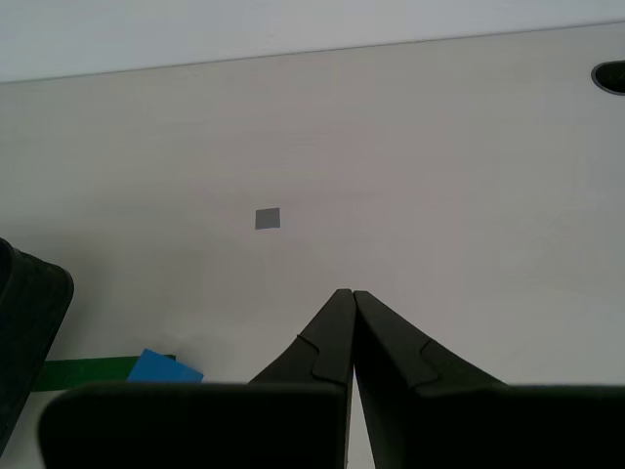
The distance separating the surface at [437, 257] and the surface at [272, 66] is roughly 34 centimeters.
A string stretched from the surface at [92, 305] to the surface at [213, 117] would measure 26 centimeters.
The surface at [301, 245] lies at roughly 37 centimeters from the camera.
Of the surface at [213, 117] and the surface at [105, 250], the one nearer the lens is the surface at [105, 250].
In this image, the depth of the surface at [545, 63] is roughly 47 centimeters.
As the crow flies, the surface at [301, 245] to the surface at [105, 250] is 20 centimeters.
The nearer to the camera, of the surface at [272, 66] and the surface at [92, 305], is the surface at [92, 305].
